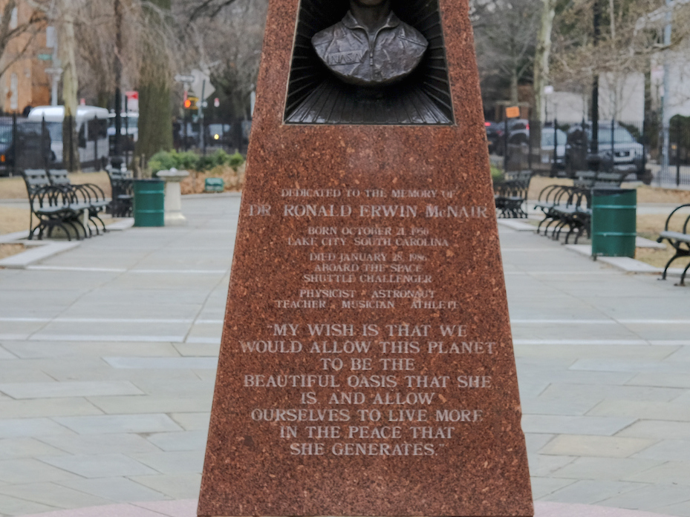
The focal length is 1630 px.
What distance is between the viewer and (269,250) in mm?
6009

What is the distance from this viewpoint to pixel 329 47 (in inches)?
244

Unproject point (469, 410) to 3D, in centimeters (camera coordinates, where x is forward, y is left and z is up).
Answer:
(596, -46, -56)

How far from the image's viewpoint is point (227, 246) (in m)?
23.3

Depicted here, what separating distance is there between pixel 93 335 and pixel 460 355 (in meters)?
6.89

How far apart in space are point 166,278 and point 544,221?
1017 centimetres

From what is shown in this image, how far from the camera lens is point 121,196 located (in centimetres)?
3192

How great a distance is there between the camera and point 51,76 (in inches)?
2843

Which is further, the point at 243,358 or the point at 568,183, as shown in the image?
the point at 568,183

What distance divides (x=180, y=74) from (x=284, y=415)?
34.8 meters

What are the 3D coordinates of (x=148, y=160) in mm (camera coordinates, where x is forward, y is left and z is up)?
(38591, 4628, 2318)

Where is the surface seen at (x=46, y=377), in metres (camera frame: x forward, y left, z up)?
(10.32, 1.88, -0.75)

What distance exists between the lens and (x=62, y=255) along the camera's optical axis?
2101 cm

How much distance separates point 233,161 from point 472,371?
38.1 meters

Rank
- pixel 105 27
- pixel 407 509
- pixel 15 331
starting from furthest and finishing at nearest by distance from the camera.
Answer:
1. pixel 105 27
2. pixel 15 331
3. pixel 407 509

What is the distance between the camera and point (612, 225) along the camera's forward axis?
21.0 metres

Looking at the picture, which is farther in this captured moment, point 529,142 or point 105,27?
point 529,142

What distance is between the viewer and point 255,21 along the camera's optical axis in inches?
3071

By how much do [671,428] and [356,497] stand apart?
333 centimetres

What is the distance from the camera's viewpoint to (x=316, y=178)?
6059mm

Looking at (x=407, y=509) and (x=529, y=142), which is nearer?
(x=407, y=509)

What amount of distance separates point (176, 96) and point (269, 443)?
4907cm

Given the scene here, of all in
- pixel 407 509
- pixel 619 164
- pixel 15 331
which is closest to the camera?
pixel 407 509
